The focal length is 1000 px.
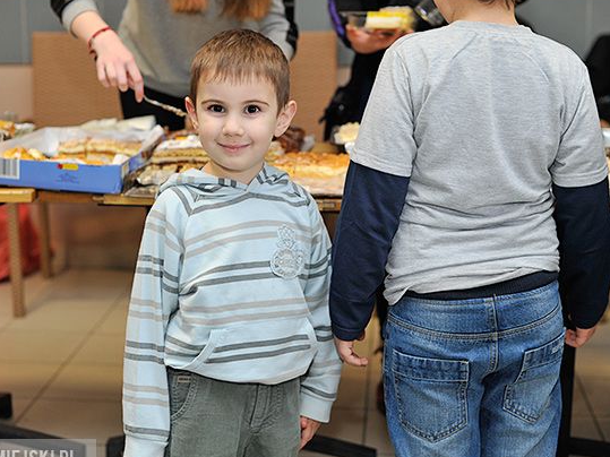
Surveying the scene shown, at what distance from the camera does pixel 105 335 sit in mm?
3579

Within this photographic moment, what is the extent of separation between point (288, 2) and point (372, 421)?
3.98ft

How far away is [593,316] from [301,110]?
224 centimetres

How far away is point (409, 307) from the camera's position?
1639 mm

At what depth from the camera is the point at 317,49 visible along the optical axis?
12.8ft

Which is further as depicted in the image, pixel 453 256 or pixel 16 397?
pixel 16 397

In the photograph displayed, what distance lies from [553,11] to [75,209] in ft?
7.18

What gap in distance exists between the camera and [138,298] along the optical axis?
1.66 m

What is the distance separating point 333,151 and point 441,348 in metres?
1.16

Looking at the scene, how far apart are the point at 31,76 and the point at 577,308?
9.87 feet

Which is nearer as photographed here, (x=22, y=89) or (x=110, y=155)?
(x=110, y=155)

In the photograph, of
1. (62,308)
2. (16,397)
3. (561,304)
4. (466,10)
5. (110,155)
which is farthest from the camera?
(62,308)

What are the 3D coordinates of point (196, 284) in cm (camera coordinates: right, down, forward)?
(-18, 9, 164)

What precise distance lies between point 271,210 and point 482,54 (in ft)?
1.44

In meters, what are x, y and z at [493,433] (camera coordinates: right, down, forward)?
(0.32, 0.35, 1.72)

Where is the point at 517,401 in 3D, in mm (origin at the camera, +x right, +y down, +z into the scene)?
(358, 290, 1684)

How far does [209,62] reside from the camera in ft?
5.43

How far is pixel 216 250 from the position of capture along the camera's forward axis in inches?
64.7

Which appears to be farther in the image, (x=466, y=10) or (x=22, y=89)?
(x=22, y=89)

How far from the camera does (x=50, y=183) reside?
2176mm

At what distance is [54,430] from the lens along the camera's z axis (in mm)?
2801

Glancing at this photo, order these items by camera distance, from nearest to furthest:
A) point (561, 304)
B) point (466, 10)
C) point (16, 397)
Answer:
point (466, 10) → point (561, 304) → point (16, 397)

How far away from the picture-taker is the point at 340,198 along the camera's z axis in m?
2.19
